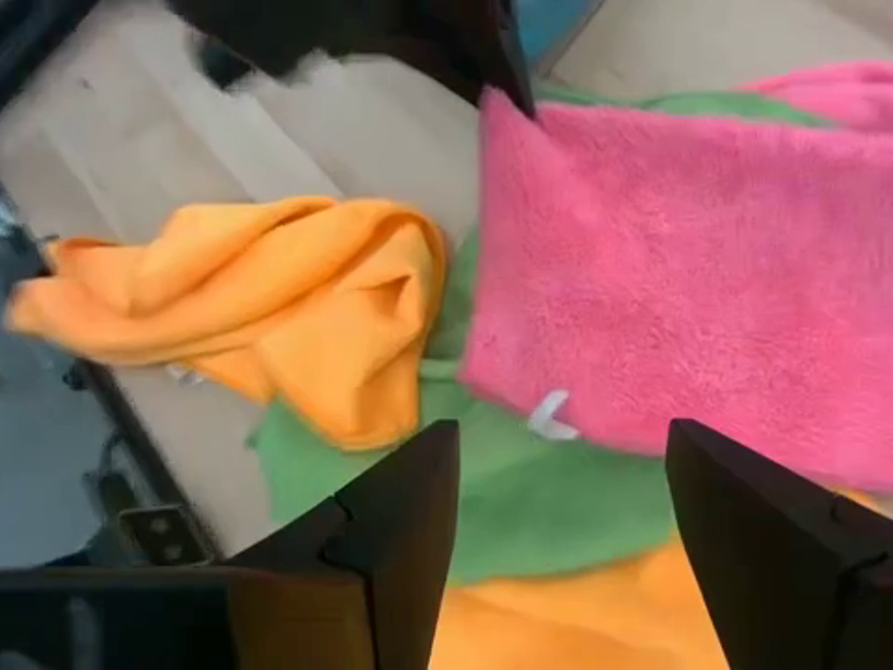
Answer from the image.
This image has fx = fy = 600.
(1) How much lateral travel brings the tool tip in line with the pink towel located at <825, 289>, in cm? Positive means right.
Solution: 12.1
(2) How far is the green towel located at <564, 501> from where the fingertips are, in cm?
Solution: 18.0
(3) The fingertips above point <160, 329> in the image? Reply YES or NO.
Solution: NO
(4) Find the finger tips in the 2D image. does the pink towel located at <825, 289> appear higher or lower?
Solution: higher
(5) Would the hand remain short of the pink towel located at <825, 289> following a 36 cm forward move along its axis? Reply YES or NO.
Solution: NO
